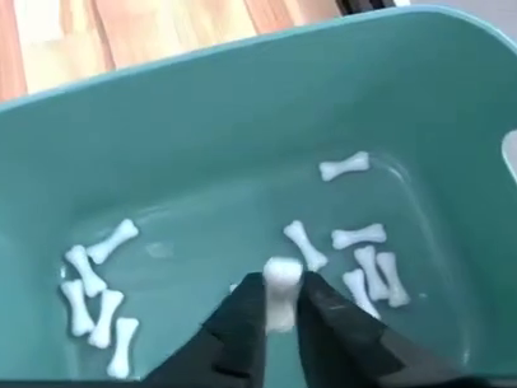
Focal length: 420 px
how far in front of the tool tip is the teal bin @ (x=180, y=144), along the approach
In cm, please. Reply in plain English.
Answer: 7.4 cm along the approach axis.
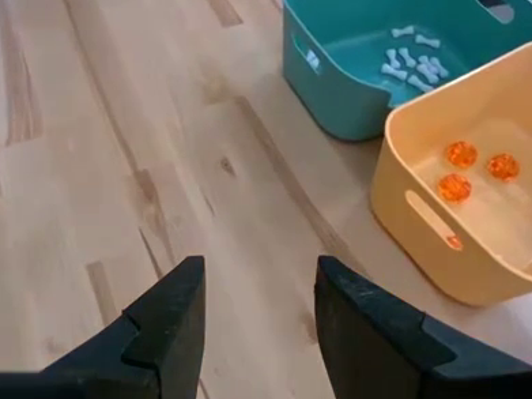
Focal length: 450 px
how far in front of the tool tip is the teal bin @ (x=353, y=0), along the approach
In cm, please. Reply in plain English.
Answer: 36.3 cm along the approach axis.
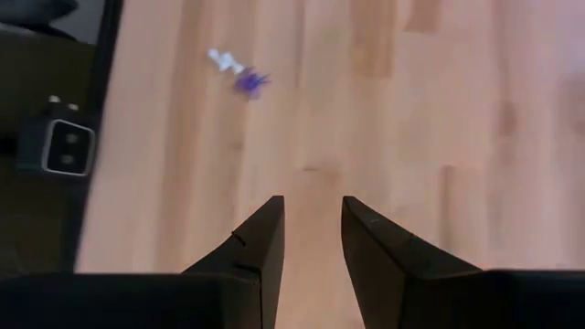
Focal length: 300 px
how far in front of the tool tip is the small purple spider, along the approach
In cm, please. Reply in plain English.
Answer: 19.5 cm along the approach axis.
